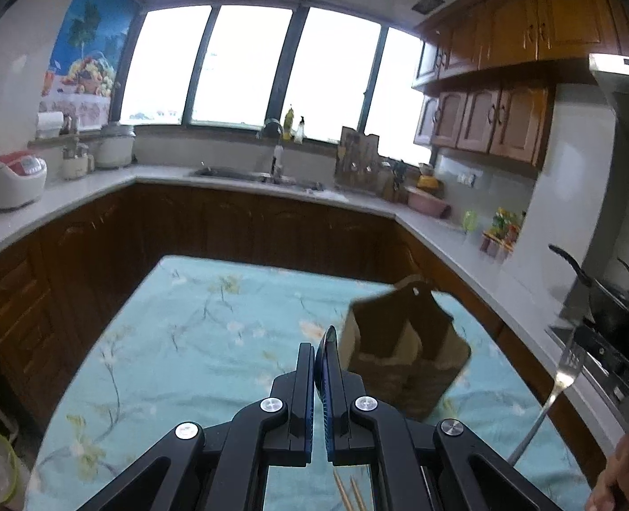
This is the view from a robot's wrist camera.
Question: Does the wooden holder at pixel (x=403, y=345) lie beyond 70 cm of the camera? Return a boolean.
Answer: False

Question: Is distance camera to the counter at pixel (x=115, y=183) smaller than 61 cm? Return a boolean.
Answer: False

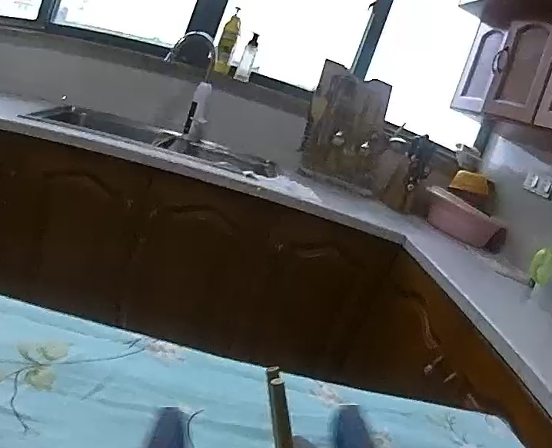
Question: Does pixel (x=473, y=426) lie beyond 100 cm of the camera? Return a boolean.
Answer: False

Question: Is distance camera to pixel (x=428, y=287) smaller than 240 cm? Return a boolean.
Answer: True

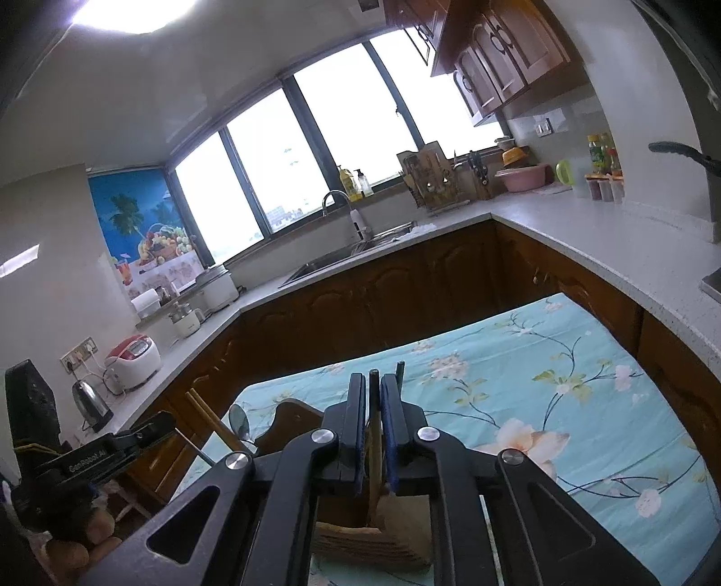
Question: Does pixel (x=504, y=412) lie beyond 20 cm of the camera? Return a boolean.
Answer: True

Question: Is distance camera to pixel (x=534, y=122) smaller than 200 cm? Return a boolean.
Answer: True

